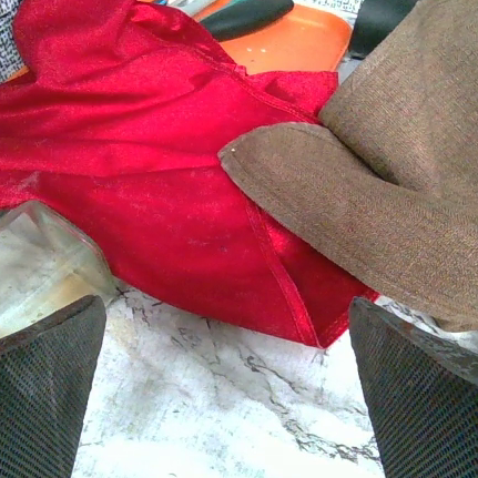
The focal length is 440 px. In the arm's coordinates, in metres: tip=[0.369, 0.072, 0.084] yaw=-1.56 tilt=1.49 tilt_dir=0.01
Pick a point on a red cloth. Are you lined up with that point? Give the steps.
Red cloth: at (120, 119)
Going straight down, the gripper lands at: (209, 383)
Offset right in the picture ~ -0.068 m
Offset up in the picture ~ 0.182 m
Picture right, in the arm's axes = (cos(yaw), sin(yaw)) = (cos(-1.56), sin(-1.56)) = (0.011, -1.000)
Picture up, in the arm's axes = (-sin(yaw), cos(yaw)) = (1.000, 0.011)
Move = offset right * picture right + offset up * picture up = -0.068 * (0.011, -1.000) + 0.182 * (1.000, 0.011) = (0.181, 0.070) m
Goal = tip + move = (0.369, 0.072) + (0.181, 0.070) = (0.550, 0.142) m
Distance to move = sqrt(0.181**2 + 0.070**2) = 0.194 m
Lined up (within 0.02 m)? 0.194 >= 0.02, so no
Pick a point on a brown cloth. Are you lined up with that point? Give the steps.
Brown cloth: at (440, 184)
Going straight down, the gripper lands at: (209, 383)
Offset right in the picture ~ 0.133 m
Offset up in the picture ~ 0.110 m
Picture right, in the arm's axes = (cos(yaw), sin(yaw)) = (cos(-1.56), sin(-1.56)) = (0.011, -1.000)
Picture up, in the arm's axes = (-sin(yaw), cos(yaw)) = (1.000, 0.011)
Move = offset right * picture right + offset up * picture up = 0.133 * (0.011, -1.000) + 0.110 * (1.000, 0.011) = (0.111, -0.132) m
Goal = tip + move = (0.369, 0.072) + (0.111, -0.132) = (0.480, -0.060) m
Distance to move = sqrt(0.111**2 + (-0.132)**2) = 0.172 m
Lined up (within 0.02 m)? 0.172 >= 0.02, so no
